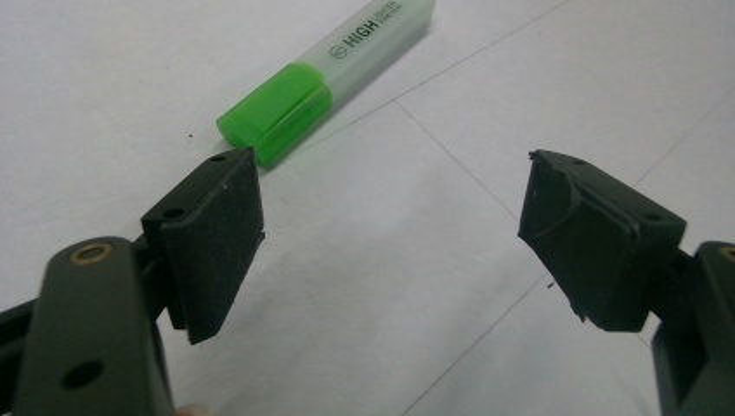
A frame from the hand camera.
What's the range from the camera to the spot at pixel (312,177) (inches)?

5.6 in

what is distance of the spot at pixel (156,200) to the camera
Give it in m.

0.132 m

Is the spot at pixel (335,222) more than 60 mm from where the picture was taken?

Yes

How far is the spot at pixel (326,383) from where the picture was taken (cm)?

10.9 cm

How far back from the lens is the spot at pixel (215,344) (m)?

0.112 m

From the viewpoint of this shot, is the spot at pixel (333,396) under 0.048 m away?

No

